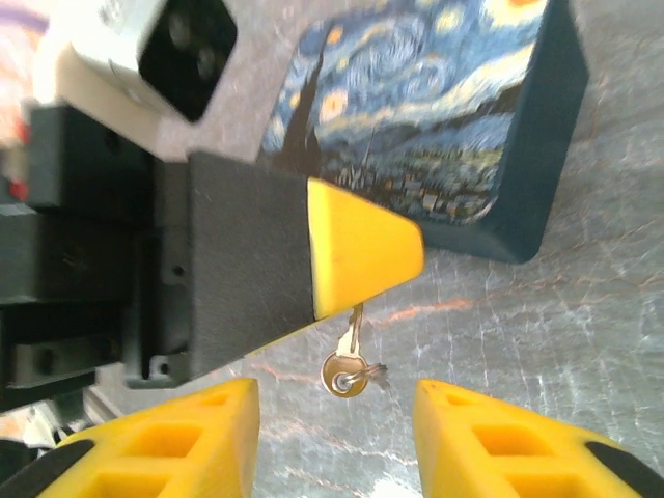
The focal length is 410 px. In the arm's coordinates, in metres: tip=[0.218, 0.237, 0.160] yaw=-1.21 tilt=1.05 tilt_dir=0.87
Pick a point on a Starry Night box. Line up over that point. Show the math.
Starry Night box: pixel (434, 108)
Spot straight below the gripper: (534, 408)
Error right in the image: about 0.001 m
Error up in the image: about 0.131 m
Image right, in the arm's axes = (cos(yaw), sin(yaw)) = (cos(-1.21), sin(-1.21)) = (0.353, -0.936)
Image up, in the arm's axes = (-sin(yaw), cos(yaw)) = (0.936, 0.353)
Move = error right * image right + error up * image up = 0.001 * (0.353, -0.936) + 0.131 * (0.936, 0.353) = (0.123, 0.045) m
Goal = tip + move = (0.218, 0.237) + (0.123, 0.045) = (0.341, 0.282) m
Distance to move = sqrt(0.123^2 + 0.045^2) = 0.131 m
Lined up before the move (within 0.02 m)? 0.131 >= 0.02, so no
